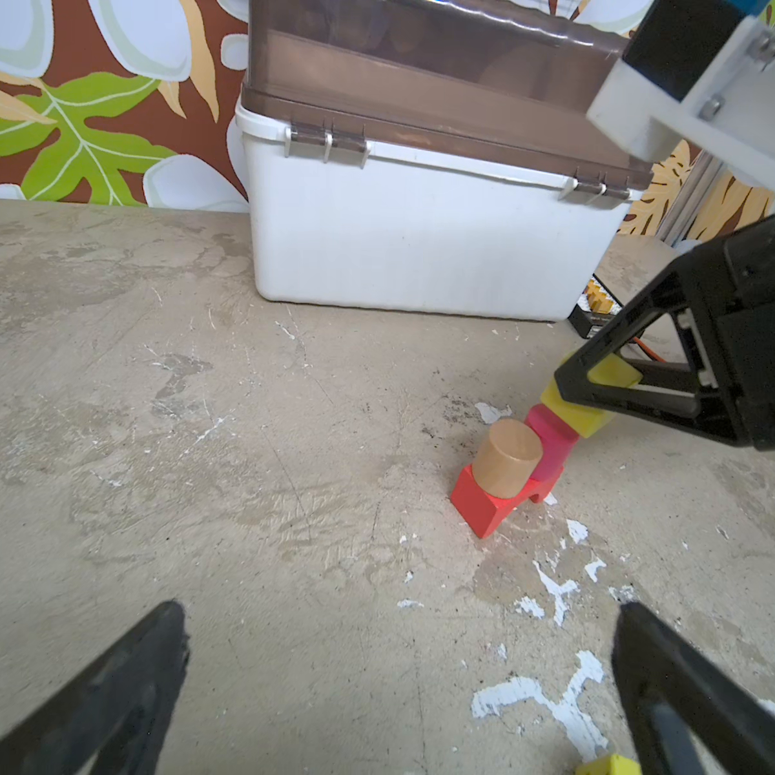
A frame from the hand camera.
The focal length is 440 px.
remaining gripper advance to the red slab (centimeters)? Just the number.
12.6
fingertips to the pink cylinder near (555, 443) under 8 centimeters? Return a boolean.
false
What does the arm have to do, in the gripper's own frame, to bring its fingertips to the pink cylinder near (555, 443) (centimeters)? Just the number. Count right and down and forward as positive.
(8.6, 4.5, 13.3)
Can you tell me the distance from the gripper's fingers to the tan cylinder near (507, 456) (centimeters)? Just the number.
13.7
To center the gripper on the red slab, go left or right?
right
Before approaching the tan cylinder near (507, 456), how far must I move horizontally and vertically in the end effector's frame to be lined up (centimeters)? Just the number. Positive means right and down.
(5.7, 4.1)
